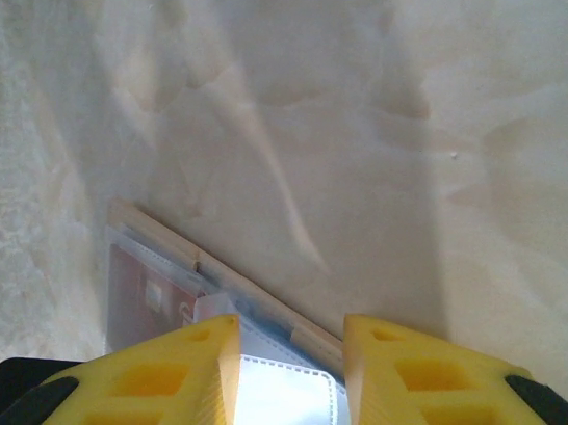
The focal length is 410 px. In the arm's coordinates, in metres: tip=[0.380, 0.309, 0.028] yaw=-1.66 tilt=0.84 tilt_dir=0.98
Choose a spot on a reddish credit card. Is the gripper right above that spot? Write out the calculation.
Reddish credit card: pixel (149, 306)
Going straight down, the gripper lands at: (334, 314)
Gap right in the image: about -0.086 m
Gap up in the image: about -0.020 m
Image right, in the arm's axes = (cos(yaw), sin(yaw)) = (cos(-1.66), sin(-1.66)) = (-0.089, -0.996)
Image up, in the arm's axes = (-sin(yaw), cos(yaw)) = (0.996, -0.089)
Move = gap right * image right + gap up * image up = -0.086 * (-0.089, -0.996) + (-0.020) * (0.996, -0.089) = (-0.012, 0.087) m
Target = tip + move = (0.380, 0.309) + (-0.012, 0.087) = (0.368, 0.396) m
Length of the move = sqrt((-0.012)^2 + 0.087^2) = 0.088 m
Lined up (within 0.02 m)? 0.088 >= 0.02, so no
